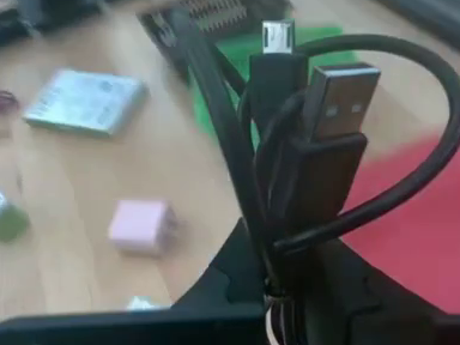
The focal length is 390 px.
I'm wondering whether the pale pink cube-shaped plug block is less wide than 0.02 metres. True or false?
false
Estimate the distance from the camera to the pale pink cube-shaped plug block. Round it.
0.32 metres
